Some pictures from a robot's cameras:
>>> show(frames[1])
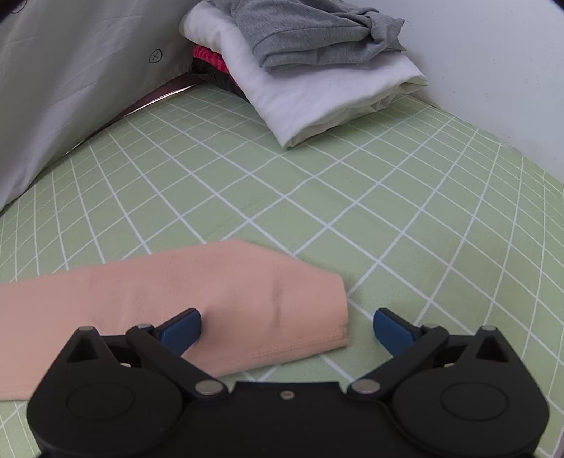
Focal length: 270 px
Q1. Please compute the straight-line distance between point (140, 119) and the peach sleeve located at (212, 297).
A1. 14.2 inches.

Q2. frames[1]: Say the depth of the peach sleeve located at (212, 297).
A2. 6.2 inches.

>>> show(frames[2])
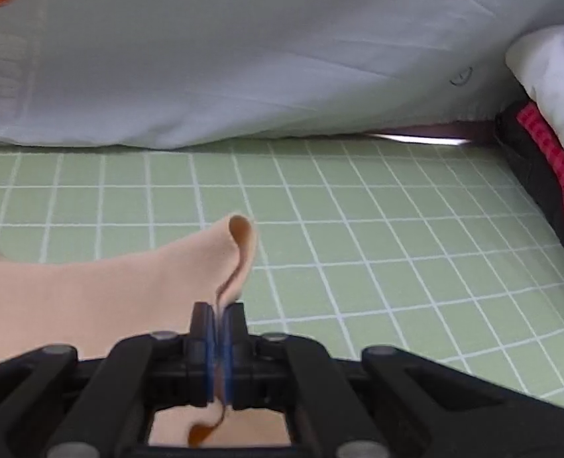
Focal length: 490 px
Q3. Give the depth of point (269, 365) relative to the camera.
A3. 3.8 inches.

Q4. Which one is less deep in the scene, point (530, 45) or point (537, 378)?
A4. Point (537, 378).

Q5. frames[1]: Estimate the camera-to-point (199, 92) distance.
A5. 16.4 inches.

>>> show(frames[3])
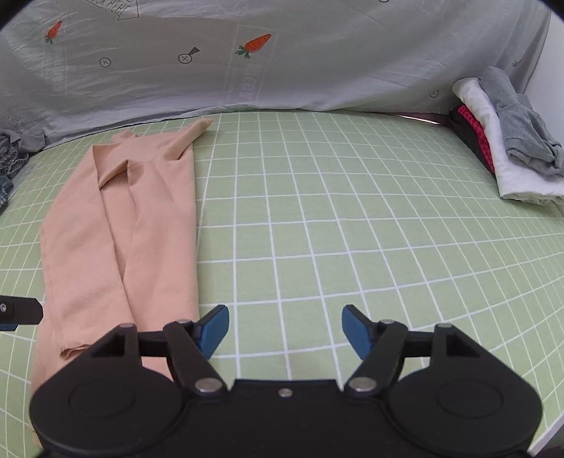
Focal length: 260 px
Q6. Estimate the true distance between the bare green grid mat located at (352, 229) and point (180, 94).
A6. 18.3 inches.

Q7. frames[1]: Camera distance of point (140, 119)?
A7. 14.4 inches.

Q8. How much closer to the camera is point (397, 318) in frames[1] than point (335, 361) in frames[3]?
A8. 3.5 inches.

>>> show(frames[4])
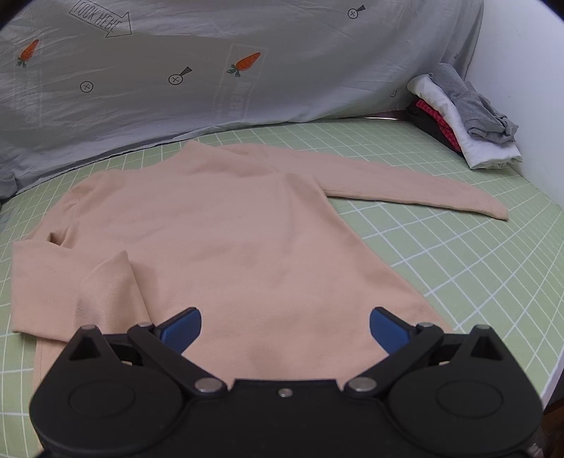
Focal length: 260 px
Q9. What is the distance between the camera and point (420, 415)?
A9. 1.6 inches.

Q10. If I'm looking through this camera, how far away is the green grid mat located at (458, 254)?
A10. 11.0 inches.

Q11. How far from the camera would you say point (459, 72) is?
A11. 23.9 inches.

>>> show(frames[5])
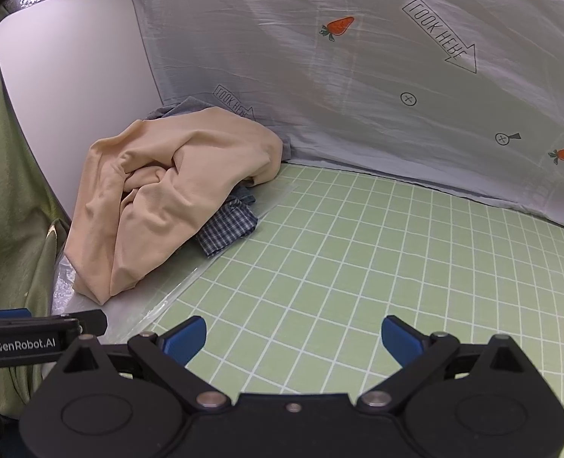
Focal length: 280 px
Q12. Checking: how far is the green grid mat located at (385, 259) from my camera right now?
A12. 14.8 inches.

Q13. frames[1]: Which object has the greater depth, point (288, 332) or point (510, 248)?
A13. Point (510, 248).

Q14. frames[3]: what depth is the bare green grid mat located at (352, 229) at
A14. 11.3 inches.

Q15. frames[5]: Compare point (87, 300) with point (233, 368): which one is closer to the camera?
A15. Point (233, 368).

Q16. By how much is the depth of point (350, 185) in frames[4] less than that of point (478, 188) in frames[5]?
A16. 3.3 inches.

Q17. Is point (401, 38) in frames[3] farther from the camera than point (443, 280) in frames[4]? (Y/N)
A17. Y.

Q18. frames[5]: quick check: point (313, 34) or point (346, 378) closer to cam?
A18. Point (346, 378).

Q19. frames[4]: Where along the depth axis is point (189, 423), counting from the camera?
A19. 1.6 inches.

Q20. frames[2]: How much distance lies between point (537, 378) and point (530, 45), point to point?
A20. 12.6 inches.

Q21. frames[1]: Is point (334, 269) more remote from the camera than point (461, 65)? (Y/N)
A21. N.

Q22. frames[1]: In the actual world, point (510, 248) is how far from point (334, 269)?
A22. 7.0 inches.

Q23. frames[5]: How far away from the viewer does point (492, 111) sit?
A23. 13.6 inches.

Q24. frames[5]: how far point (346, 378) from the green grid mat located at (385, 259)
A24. 7.2 inches.

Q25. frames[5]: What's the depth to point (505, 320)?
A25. 10.2 inches.

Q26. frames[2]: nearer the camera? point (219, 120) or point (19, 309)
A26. Point (19, 309).

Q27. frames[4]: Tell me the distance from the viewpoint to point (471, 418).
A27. 1.4 inches.

